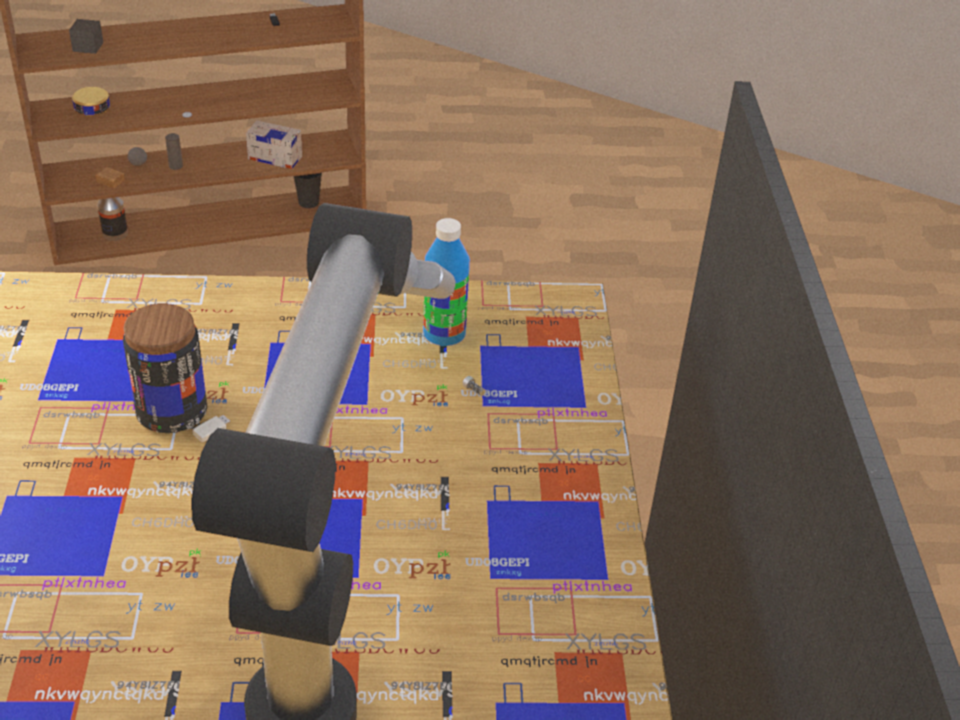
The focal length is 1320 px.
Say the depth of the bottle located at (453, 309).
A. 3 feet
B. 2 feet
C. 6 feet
C.
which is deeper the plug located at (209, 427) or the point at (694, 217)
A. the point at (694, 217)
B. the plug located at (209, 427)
A.
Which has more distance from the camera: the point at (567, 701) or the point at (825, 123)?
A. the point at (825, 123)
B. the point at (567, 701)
A.
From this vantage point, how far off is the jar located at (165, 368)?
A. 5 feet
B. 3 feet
A.
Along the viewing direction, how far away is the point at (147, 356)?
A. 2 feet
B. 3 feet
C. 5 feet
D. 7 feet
C.
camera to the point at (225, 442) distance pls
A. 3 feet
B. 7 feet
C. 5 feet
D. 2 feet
A.
